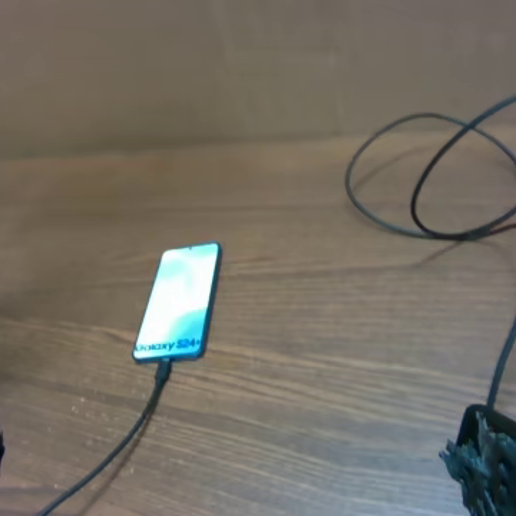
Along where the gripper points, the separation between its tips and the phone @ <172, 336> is 320 mm.
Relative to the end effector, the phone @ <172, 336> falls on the left.
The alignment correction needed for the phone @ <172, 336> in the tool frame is 63 mm left and 196 mm down.
